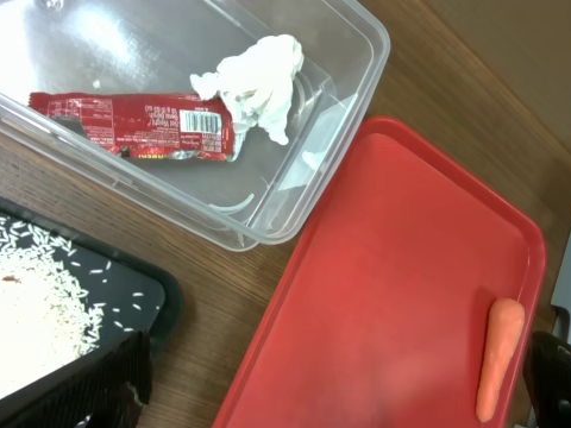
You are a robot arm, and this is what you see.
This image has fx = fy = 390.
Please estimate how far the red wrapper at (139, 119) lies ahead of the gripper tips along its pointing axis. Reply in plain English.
The approach-axis offset between the TCP and the red wrapper at (139, 119) is 20.6cm.
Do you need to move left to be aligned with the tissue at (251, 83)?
yep
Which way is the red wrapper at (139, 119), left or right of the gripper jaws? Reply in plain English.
Compared with the jaws, the red wrapper at (139, 119) is off to the left.
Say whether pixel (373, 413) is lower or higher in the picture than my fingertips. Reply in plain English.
In the picture, pixel (373, 413) appears lower than the fingertips.
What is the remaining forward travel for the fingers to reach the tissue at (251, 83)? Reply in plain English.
Projected onto the approach axis, the distance from the fingertips to the tissue at (251, 83) comes to 24.2cm.
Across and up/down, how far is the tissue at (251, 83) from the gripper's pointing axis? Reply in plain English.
Aligning the claw with the tissue at (251, 83) in the gripper's own frame takes 6.9cm left and 3.2cm up.
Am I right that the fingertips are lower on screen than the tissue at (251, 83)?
Yep.
